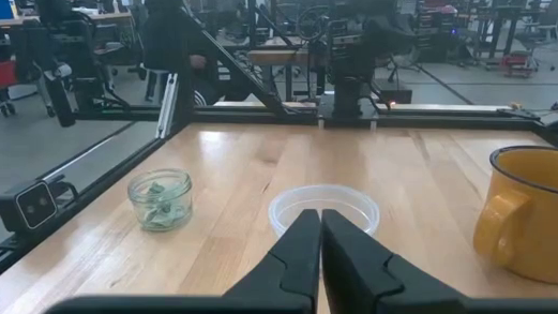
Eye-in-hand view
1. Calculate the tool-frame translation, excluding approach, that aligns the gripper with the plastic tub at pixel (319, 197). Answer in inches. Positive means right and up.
[1.1, -4.0]
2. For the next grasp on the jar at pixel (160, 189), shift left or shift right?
left
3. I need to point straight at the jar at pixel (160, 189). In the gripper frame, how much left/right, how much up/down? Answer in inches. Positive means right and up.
[-6.4, -4.3]
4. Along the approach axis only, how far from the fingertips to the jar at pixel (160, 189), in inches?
11.5
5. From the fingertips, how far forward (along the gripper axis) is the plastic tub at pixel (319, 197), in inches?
9.8
